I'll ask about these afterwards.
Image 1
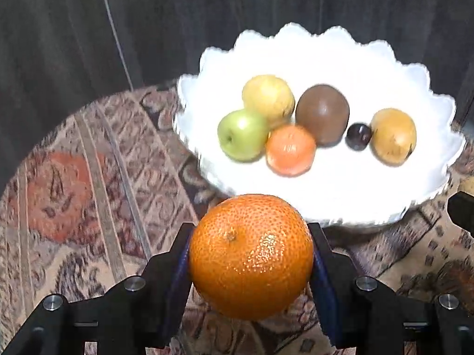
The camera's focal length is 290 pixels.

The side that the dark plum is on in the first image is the right.
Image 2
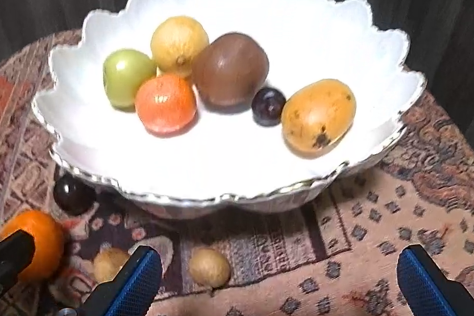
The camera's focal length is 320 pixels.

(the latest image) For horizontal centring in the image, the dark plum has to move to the right.
